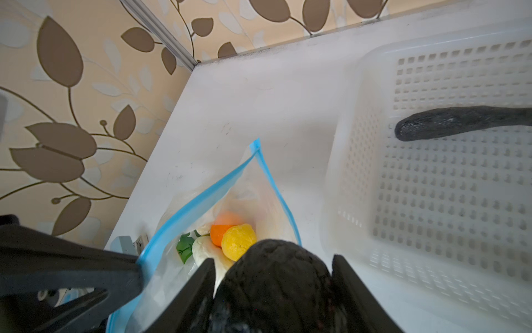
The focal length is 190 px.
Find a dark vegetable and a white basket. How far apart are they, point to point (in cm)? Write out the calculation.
Dark vegetable: at (438, 123), depth ≈ 24.4 cm
White basket: at (427, 216), depth ≈ 23.9 cm
Offset in the image plane ≈ 11.6 cm
Depth offset = 24.4 − 23.9 = 0.5 cm
Straight-line distance = √(offset in the image plane² + depth offset²) = √(11.6² + 0.5²) = 11.6 cm
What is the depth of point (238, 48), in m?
0.638
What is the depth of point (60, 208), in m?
0.519
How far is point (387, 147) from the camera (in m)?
0.295
